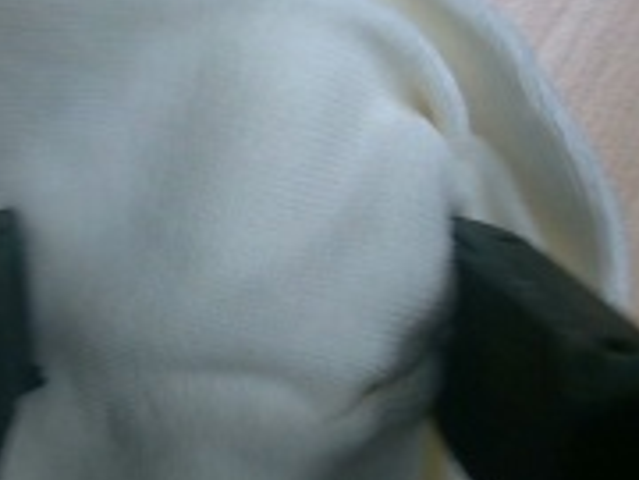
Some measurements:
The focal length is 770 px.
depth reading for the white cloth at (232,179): 9 centimeters
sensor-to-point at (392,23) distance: 10 centimeters
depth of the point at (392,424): 9 centimeters
